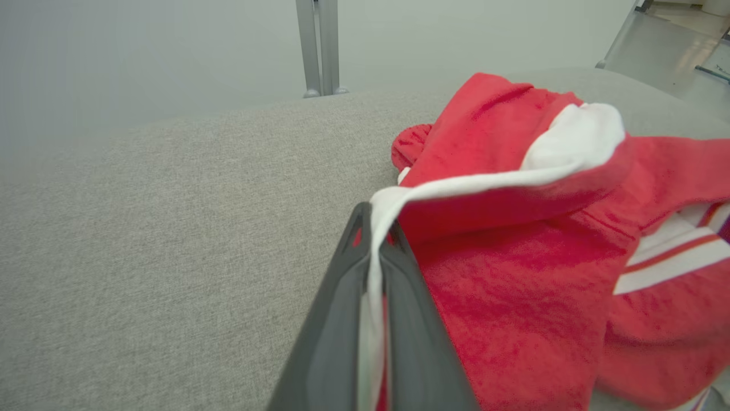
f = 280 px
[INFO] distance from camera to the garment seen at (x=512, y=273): 11.6 cm
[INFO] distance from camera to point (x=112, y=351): 13.8 cm
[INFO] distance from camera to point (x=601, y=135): 12.6 cm
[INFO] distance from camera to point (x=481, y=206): 10.5 cm
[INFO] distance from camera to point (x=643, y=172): 13.4 cm
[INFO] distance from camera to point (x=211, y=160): 24.7 cm
